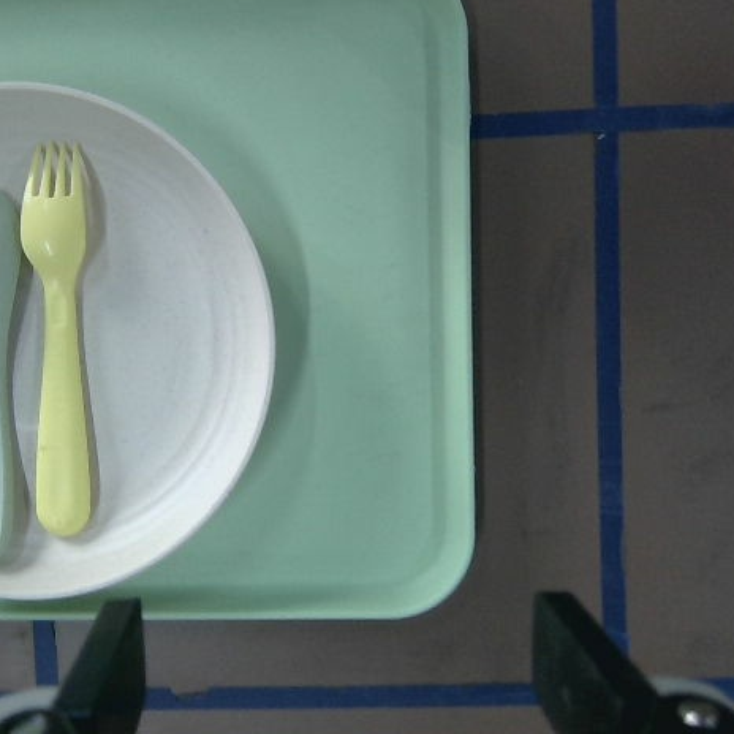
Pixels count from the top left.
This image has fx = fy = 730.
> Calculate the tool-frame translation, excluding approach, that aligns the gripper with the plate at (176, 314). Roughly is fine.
To center the plate at (176, 314) on the tool axis, the gripper moves 6 centimetres left and 6 centimetres up.
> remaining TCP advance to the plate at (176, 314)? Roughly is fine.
15 centimetres or so.
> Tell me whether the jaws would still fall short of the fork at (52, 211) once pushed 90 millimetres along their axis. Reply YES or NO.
YES
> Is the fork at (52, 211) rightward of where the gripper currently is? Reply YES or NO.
NO
